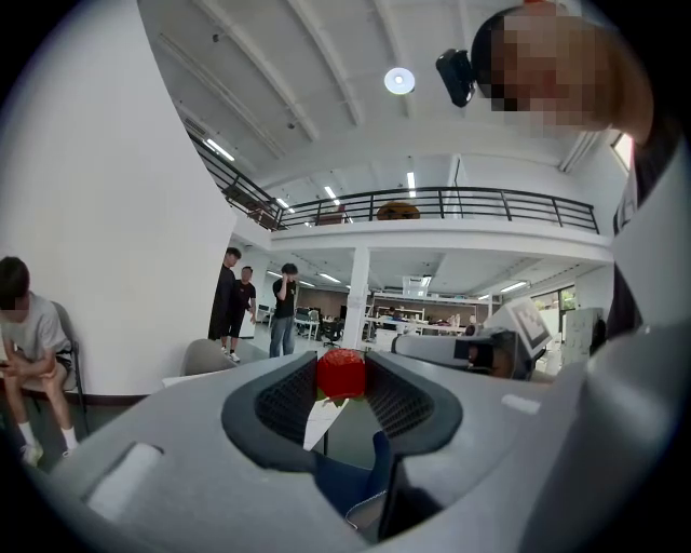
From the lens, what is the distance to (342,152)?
3.859 meters

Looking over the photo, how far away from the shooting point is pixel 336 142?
3968 mm

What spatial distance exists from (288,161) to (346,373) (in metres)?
6.133

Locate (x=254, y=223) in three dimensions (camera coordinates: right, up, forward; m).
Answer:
(-2.009, 1.160, 3.340)

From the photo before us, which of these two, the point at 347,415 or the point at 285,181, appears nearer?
the point at 347,415

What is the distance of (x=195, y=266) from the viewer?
123.5 centimetres

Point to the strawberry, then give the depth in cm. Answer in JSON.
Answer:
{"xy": [341, 374], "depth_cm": 10.0}

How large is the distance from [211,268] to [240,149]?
5.811 m

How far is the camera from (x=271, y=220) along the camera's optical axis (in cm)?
409.7

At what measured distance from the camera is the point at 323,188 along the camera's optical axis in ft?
20.217

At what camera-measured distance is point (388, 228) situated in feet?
8.676

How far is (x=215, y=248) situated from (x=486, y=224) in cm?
368.9

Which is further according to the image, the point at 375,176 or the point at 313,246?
the point at 375,176

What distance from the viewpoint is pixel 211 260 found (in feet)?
4.518

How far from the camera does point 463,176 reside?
2924mm

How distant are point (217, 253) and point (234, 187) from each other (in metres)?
2.488

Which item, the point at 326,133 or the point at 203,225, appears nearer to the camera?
the point at 203,225

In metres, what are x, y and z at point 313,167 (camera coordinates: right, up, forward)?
(-0.842, 3.049, 4.154)
